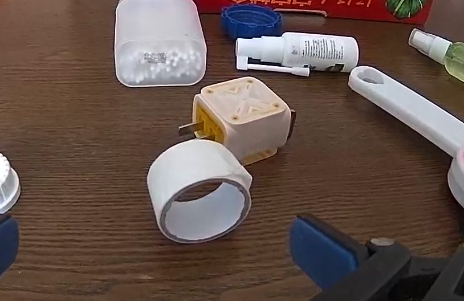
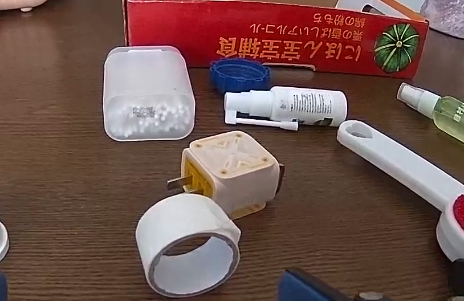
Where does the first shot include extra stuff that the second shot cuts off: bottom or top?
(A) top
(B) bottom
(B)
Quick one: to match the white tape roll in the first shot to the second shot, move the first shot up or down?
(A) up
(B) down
(B)
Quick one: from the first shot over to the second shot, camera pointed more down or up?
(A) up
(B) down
(A)
